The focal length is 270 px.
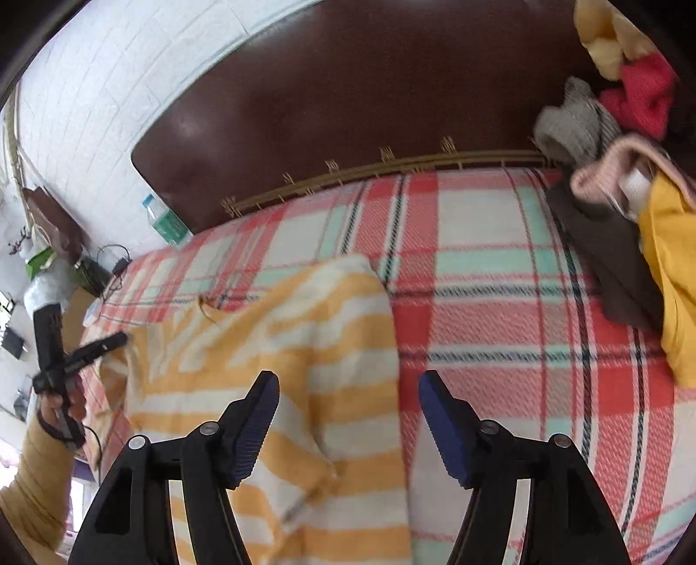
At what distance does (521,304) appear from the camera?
0.162 metres

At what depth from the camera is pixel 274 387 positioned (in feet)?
0.363

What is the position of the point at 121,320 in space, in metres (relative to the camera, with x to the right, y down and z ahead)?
(-0.558, 0.043, 0.483)

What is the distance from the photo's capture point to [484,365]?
15.5cm

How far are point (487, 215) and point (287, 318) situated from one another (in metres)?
0.204

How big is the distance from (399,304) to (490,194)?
0.493ft

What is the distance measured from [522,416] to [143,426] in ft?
1.370

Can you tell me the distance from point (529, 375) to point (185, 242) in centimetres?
62.1

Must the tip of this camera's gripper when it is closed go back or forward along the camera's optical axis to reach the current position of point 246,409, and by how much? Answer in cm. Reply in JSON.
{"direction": "back", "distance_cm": 4.4}

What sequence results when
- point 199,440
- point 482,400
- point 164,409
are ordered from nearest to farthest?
1. point 199,440
2. point 482,400
3. point 164,409

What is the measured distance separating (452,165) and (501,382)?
242 mm

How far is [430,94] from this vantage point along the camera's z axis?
0.204 m

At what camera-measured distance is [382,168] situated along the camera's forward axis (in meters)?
0.299

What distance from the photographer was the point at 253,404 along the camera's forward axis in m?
0.089

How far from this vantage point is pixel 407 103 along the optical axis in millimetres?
220

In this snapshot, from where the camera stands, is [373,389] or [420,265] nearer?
[373,389]

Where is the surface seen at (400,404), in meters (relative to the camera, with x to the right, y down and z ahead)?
(0.034, 0.067, 0.167)

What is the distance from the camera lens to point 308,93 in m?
0.231

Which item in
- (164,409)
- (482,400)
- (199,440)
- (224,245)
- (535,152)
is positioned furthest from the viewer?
(224,245)

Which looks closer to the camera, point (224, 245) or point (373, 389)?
point (373, 389)

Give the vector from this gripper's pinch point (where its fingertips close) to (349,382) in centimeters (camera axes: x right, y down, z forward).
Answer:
(-0.1, 1.8, 5.0)

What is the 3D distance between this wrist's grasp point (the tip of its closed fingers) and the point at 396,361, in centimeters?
6.0

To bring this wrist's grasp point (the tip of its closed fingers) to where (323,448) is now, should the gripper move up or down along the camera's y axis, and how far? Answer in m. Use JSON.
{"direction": "down", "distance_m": 0.065}

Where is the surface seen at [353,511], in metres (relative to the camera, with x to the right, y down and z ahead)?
(0.002, 0.138, 0.139)

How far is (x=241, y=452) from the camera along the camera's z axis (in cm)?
6.9

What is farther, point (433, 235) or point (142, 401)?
point (142, 401)

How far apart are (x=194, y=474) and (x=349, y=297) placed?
0.175m
